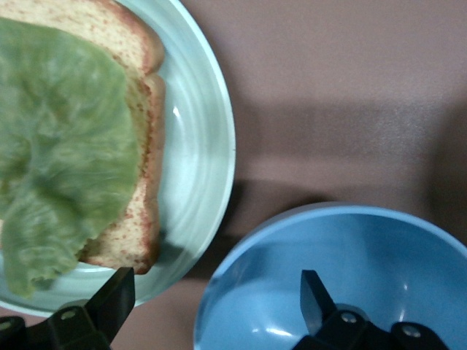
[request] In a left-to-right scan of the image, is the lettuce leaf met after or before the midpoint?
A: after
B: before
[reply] B
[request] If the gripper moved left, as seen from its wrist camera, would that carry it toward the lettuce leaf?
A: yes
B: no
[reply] A
